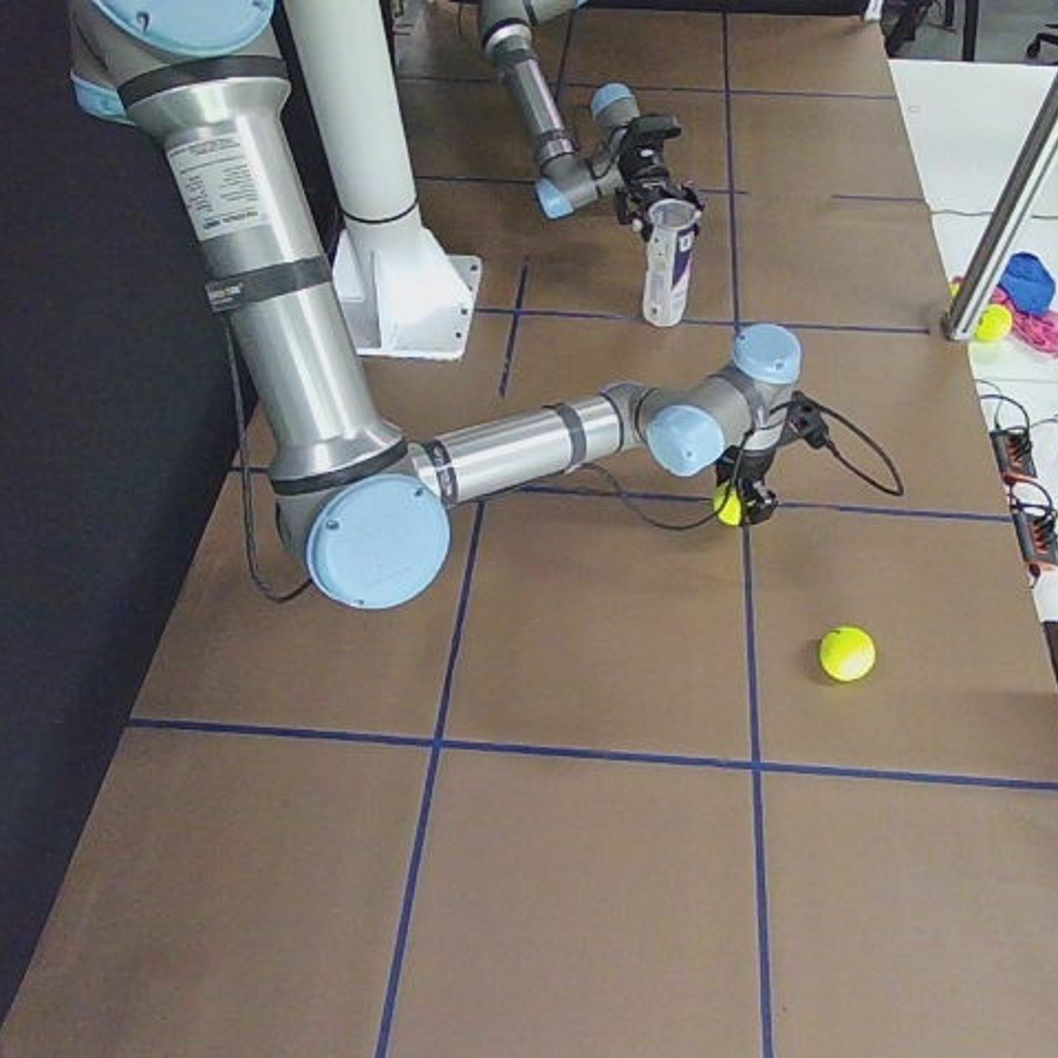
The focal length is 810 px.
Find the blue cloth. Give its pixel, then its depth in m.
(1030, 285), 1.648 m
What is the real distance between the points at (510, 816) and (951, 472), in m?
0.838
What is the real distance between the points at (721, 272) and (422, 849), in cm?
113.8
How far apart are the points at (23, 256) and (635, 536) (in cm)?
81.3
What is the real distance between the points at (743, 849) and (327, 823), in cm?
49.2
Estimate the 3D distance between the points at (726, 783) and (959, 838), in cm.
27.5
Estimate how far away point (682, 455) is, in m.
0.873
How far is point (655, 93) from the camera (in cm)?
192.0
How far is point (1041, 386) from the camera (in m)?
1.513
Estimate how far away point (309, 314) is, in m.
0.619
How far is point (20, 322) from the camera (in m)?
0.893
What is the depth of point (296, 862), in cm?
94.1
